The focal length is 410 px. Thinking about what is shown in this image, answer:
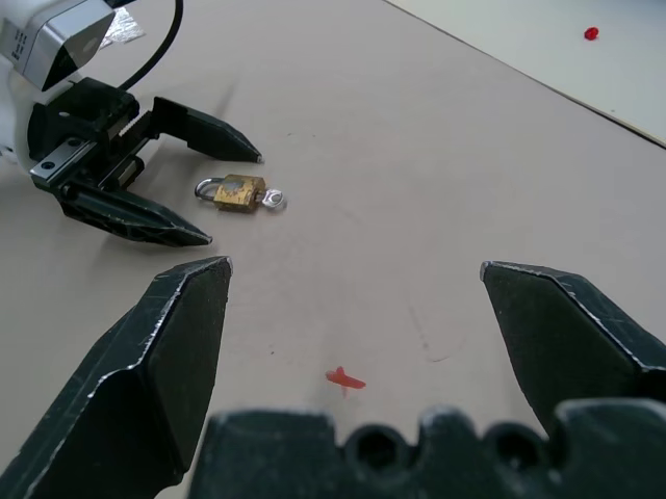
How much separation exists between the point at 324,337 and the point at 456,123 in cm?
17.7

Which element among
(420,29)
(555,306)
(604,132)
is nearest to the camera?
(555,306)

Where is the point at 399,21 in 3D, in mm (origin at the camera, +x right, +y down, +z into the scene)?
(69, -222, 395)

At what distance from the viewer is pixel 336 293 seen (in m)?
0.195

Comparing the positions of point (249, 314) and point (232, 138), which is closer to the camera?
point (249, 314)

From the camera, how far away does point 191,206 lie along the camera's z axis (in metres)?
0.246

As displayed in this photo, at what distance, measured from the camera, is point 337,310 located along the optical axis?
189 millimetres

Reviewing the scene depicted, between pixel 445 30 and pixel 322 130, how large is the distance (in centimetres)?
18.4

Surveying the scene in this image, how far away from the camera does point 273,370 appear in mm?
173

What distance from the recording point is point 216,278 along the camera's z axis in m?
0.094

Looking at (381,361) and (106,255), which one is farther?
(106,255)

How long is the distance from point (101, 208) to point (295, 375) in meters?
0.128

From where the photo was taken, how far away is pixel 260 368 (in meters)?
0.174

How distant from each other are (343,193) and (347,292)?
0.225ft

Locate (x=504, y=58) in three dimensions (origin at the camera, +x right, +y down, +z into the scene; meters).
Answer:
(0.141, -0.153, 0.326)

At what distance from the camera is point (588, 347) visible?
6.6 cm

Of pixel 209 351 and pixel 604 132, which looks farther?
pixel 604 132

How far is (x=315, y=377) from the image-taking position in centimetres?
16.9

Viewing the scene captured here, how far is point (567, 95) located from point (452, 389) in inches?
9.24

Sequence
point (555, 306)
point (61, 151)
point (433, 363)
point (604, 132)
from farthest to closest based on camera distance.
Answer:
point (604, 132)
point (61, 151)
point (433, 363)
point (555, 306)

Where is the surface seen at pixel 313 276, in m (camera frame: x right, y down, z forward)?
(-0.007, 0.013, 0.203)

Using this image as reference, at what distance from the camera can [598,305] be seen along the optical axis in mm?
68

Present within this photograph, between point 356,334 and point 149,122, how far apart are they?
188 millimetres
